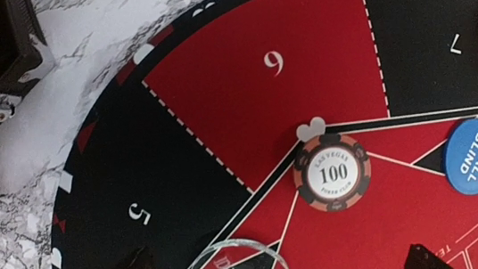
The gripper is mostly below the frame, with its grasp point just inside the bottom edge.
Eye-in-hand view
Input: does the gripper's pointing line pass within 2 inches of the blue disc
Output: nope
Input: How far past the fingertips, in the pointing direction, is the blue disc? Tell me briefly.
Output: 2.9 inches forward.
